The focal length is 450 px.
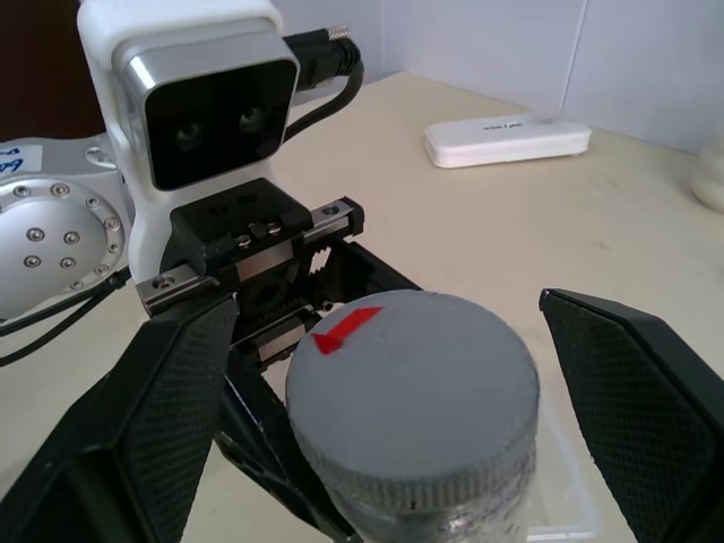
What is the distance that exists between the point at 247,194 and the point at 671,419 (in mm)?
128

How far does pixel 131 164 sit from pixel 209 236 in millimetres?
31

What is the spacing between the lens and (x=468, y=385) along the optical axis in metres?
0.078

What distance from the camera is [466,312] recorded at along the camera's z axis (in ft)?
0.303

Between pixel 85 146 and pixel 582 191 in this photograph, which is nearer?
pixel 85 146

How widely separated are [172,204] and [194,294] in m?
0.033

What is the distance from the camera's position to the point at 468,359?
82 mm

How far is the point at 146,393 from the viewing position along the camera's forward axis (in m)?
0.062

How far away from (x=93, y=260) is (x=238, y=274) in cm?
10.4

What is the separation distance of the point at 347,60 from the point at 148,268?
0.337ft

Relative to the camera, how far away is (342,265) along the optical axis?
167mm

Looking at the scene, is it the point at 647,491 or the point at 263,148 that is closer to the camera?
the point at 647,491

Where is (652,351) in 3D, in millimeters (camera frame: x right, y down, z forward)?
(45, 13, 68)

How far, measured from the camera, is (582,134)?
0.559m

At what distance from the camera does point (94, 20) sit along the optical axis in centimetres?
10.1

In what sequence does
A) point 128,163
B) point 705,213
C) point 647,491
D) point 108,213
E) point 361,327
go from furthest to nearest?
1. point 705,213
2. point 108,213
3. point 128,163
4. point 361,327
5. point 647,491

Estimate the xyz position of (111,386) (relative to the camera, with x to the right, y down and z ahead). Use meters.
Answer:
(-0.035, 0.017, 0.063)

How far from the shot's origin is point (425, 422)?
73 millimetres

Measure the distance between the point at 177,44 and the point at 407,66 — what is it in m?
0.829

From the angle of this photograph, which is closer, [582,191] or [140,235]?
[140,235]

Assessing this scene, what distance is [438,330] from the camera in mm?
88

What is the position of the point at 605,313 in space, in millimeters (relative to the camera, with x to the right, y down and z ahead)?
(44, 8, 79)

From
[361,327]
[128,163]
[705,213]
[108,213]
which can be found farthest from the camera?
[705,213]
